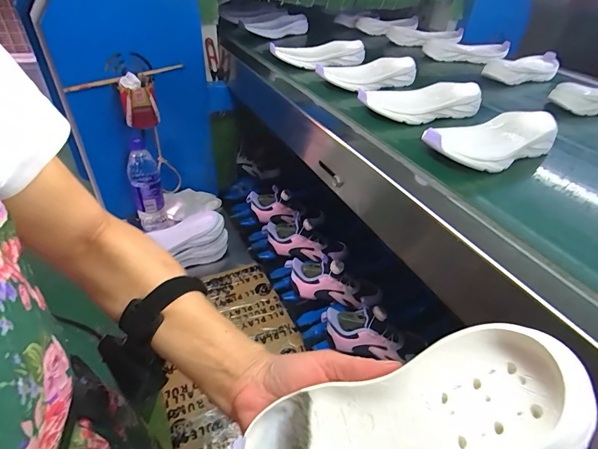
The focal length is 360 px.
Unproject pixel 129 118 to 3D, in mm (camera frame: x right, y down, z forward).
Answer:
(-342, -214, 725)

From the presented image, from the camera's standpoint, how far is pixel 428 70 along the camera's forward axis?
2.766 feet

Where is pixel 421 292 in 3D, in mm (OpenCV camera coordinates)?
(288, 160, 842)

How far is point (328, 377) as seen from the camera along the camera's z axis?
261 millimetres

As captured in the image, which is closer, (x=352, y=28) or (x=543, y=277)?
(x=543, y=277)

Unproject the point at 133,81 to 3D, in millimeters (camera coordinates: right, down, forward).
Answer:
(-318, -275, 693)

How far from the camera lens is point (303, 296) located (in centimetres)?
75.7

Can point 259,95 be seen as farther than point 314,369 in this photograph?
Yes

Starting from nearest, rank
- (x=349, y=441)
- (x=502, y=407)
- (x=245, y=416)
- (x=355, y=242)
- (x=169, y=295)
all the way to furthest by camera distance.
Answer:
(x=502, y=407) → (x=349, y=441) → (x=245, y=416) → (x=169, y=295) → (x=355, y=242)

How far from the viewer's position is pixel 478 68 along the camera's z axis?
811 mm

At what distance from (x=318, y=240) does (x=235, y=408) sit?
23.23 inches

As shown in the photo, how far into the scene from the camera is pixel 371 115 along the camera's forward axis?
20.88 inches

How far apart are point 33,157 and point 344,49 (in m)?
0.663

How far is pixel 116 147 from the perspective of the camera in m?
0.769

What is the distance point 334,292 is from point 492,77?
21.01 inches

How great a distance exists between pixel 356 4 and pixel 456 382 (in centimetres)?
104.5

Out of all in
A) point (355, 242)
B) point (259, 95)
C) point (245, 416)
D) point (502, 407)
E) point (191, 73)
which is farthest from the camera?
point (355, 242)

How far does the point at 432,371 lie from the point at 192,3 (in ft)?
2.499

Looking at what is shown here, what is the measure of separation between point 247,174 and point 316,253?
42.2cm

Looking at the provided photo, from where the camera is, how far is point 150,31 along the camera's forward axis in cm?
69.8

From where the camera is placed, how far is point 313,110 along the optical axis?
0.545 meters

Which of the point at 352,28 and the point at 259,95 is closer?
the point at 259,95

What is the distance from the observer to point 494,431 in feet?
0.620
